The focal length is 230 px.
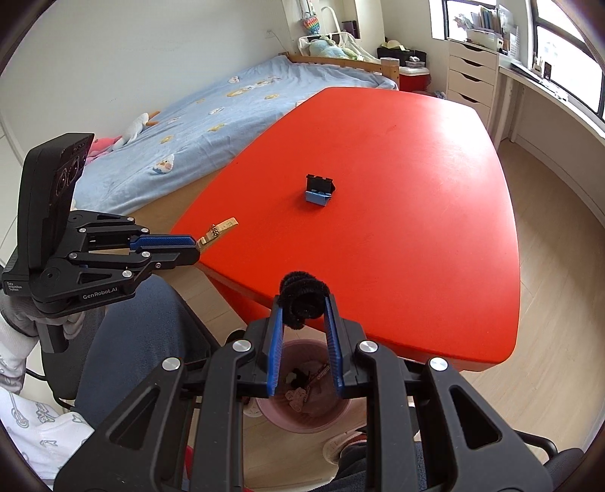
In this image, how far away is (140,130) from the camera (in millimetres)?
1158

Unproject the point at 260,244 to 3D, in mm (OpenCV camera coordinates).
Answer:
(-54, -1, 298)

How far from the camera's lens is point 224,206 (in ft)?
1.18

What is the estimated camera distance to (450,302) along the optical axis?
20.4cm

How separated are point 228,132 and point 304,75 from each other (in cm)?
74.9

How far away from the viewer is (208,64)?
122.2 cm

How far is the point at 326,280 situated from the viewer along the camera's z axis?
25.0 centimetres

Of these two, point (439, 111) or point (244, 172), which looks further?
point (439, 111)

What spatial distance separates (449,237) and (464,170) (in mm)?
171

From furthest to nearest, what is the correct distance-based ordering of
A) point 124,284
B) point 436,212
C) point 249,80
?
point 249,80 > point 436,212 > point 124,284

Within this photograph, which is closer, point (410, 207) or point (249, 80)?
point (410, 207)

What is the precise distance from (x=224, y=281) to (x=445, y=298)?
27.2 centimetres

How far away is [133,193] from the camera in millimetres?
610

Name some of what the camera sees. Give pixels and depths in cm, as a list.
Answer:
- black fuzzy coil (302, 293): 11.4 cm

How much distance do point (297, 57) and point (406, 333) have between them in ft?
5.88

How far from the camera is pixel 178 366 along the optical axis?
6.4cm

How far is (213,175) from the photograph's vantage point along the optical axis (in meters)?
0.72

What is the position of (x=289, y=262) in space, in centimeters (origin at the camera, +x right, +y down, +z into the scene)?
(-1.5, 2.0, 27.3)
